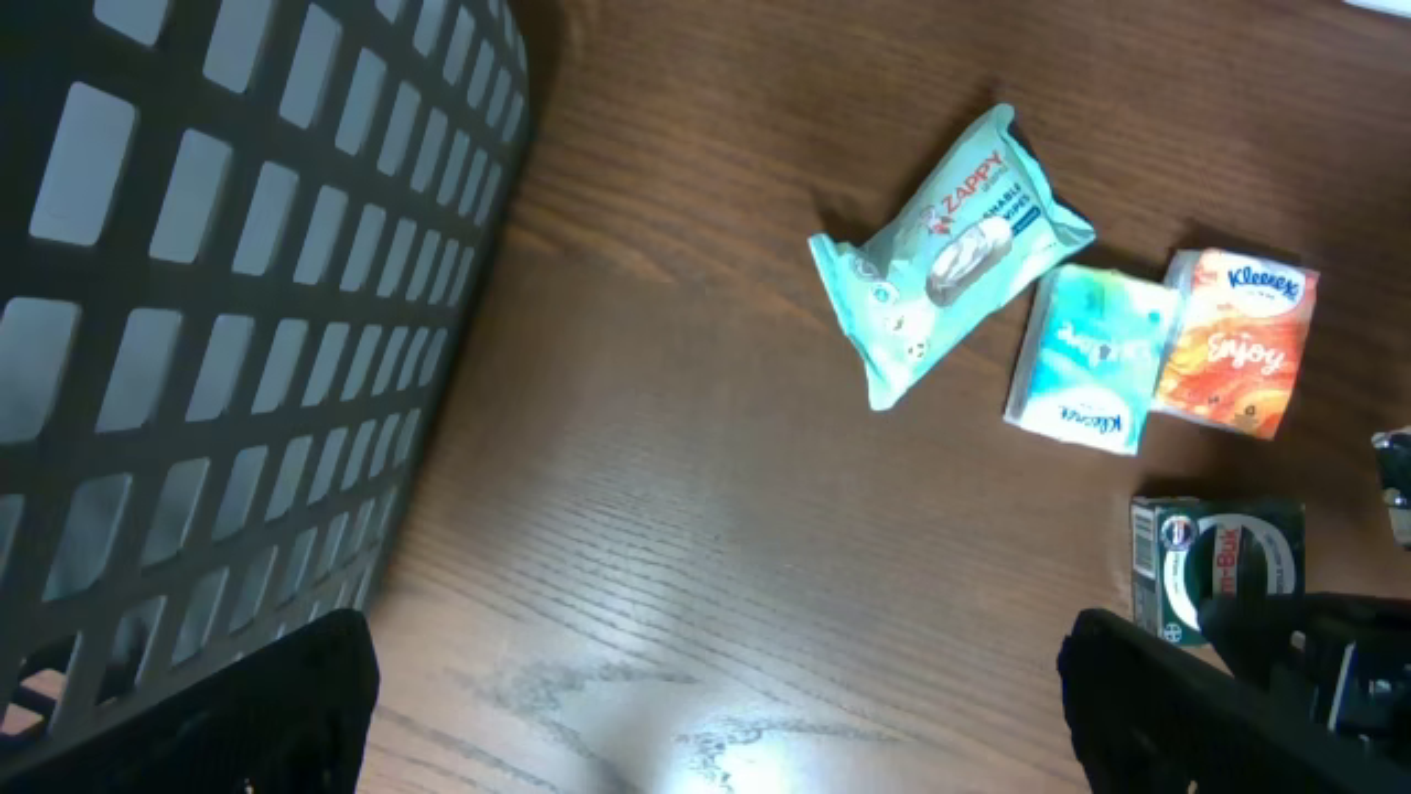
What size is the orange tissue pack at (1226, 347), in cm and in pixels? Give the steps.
True span ≈ 7.1 cm
Opposite edges: (1208, 423), (1249, 256)
Span in the image = √((1249 − 1208)² + (423 − 256)²) = 172 px
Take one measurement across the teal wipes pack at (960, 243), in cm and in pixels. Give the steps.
True span ≈ 10.4 cm
Opposite edges: (842, 328), (1047, 182)
Span in the image = √((1047 − 842)² + (328 − 182)²) = 252 px
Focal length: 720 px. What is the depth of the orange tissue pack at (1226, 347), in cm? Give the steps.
Depth = focal length × true span ÷ span in the image = 720 × 7.1 ÷ 172 = 29.7 cm
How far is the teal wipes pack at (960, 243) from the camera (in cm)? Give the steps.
Depth = focal length × true span ÷ span in the image = 720 × 10.4 ÷ 252 = 29.7 cm
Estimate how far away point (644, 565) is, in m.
0.351
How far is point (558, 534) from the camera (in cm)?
35.3
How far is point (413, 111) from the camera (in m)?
0.219
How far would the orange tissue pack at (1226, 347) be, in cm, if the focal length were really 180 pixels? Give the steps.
Depth = focal length × true span ÷ span in the image = 180 × 7.1 ÷ 172 = 7.4 cm
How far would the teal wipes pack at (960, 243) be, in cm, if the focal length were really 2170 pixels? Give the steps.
Depth = focal length × true span ÷ span in the image = 2170 × 10.4 ÷ 252 = 89.6 cm
